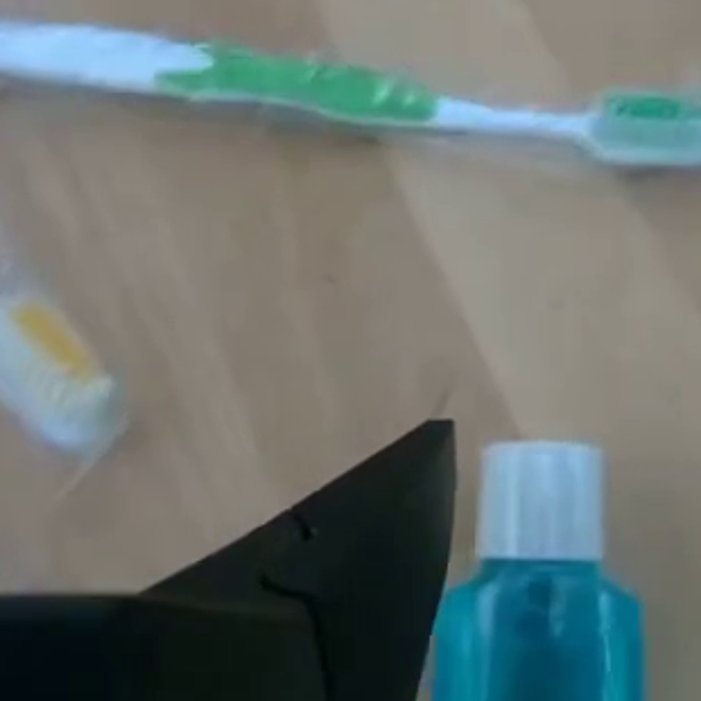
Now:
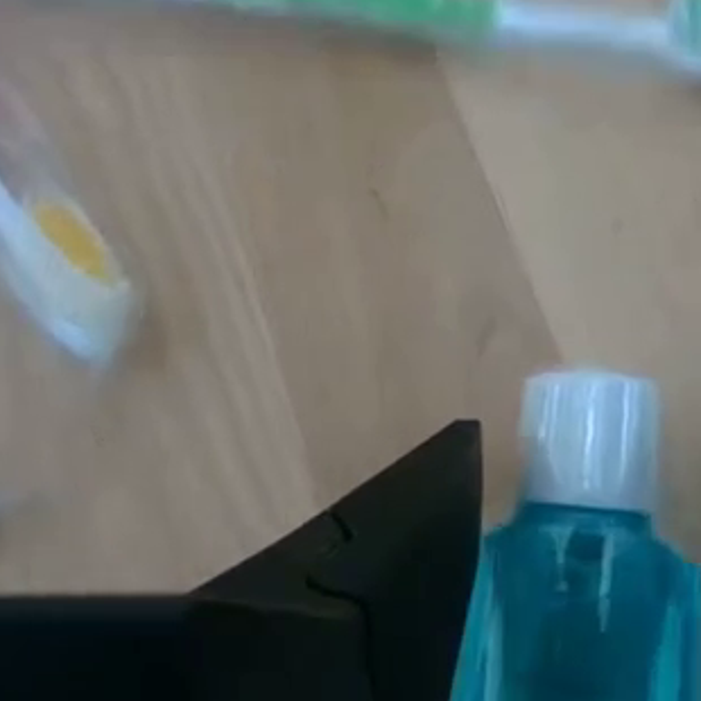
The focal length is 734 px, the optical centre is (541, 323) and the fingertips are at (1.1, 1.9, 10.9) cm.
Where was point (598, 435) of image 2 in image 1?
[550, 497]
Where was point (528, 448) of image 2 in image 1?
[489, 511]
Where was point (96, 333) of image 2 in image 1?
[81, 428]
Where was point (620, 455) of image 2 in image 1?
[570, 513]
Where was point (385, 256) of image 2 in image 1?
[345, 336]
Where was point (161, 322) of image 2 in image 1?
[143, 413]
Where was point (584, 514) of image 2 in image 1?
[541, 566]
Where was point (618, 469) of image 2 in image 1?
[568, 525]
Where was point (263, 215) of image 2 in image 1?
[230, 305]
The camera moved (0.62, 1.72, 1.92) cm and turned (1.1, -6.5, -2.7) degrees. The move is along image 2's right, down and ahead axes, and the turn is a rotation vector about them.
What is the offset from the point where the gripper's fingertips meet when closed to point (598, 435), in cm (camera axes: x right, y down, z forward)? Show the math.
Match in image 1: (550, 497)
Lens distortion: small
Corrected for the turn = (550, 497) rotated by (-1.1, 6.5, 2.7) degrees = (625, 515)
Disparity in y = 515 - 435 = 80 px
Pixels from centre = 515 - 323 = 192 px
Depth = (focal length · move down - pixels from centre · move ahead) / disparity = (734 · 1.72 - 192 · 1.92) / 80 = (1262.48 - 368.64) / 80 = 893.84 / 80 = 11.2 cm
Right of the camera = (x - centre x) · depth / focal length = (598 - 541) · 11.2 / 734 = 0.9 cm
Down from the camera = (y - centre y) · depth / focal length = (435 - 323) · 11.2 / 734 = 1.7 cm
Offset = (right, down, depth) - fingertips = (0.9, 1.7, 11.2) - (1.1, 1.9, 10.9) = (-0.2, -0.2, 0.3) cm
Is that point where the fingertips would close? yes
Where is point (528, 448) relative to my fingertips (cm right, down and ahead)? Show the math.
Match in image 1: (489, 511)
Lens distortion: small
Corrected for the turn = (489, 511) rotated by (-1.1, 6.5, 2.7) degrees = (563, 525)
Disparity in y = 525 - 448 = 77 px
Pixels from centre = 525 - 323 = 202 px
Depth = (focal length · move down - pixels from centre · move ahead) / disparity = (734 · 1.72 - 202 · 1.92) / 77 = (1262.48 - 387.84) / 77 = 874.64 / 77 = 11.4 cm
Right of the camera = (x - centre x) · depth / focal length = (528 - 541) · 11.4 / 734 = -0.2 cm
Down from the camera = (y - centre y) · depth / focal length = (448 - 323) · 11.4 / 734 = 1.9 cm
Offset = (right, down, depth) - fingertips = (-0.2, 1.9, 11.4) - (1.1, 1.9, 10.9) = (-1.3, 0.0, 0.5) cm
Is that point where the fingertips would close? yes
